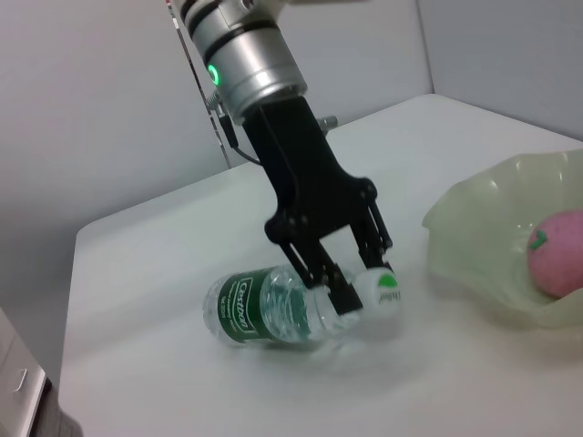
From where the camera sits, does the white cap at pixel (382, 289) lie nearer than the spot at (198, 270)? yes
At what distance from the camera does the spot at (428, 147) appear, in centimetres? Somewhere near 72.8cm.
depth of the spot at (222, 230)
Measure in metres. That's 0.680m.
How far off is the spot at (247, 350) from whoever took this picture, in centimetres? The spot at (247, 350) sits about 46.7cm away.
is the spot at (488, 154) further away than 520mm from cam yes
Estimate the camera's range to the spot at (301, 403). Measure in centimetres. It's 39.9cm away.
